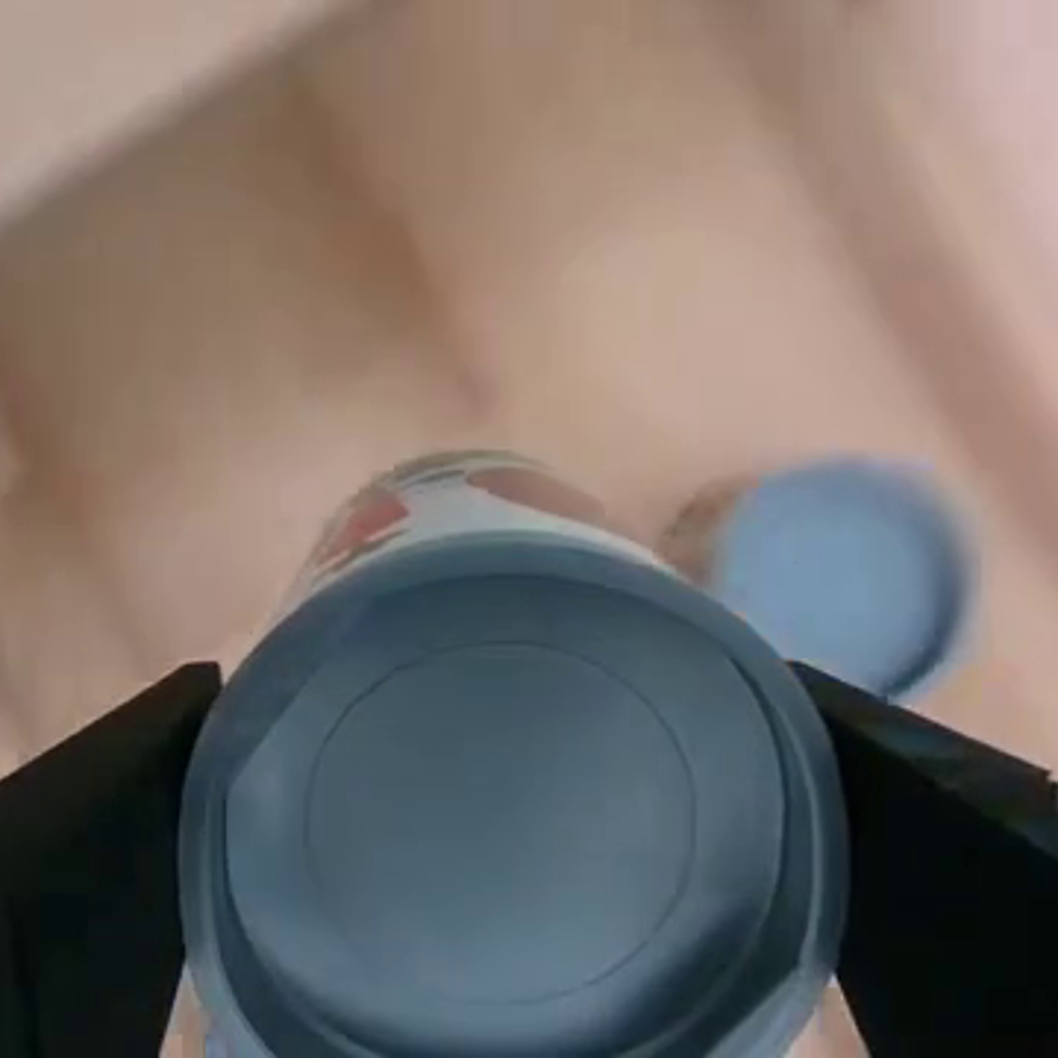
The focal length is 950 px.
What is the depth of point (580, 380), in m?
0.287
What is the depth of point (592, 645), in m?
0.081
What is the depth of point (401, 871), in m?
0.084
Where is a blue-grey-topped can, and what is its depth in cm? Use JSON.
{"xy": [518, 841], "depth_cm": 8.4}
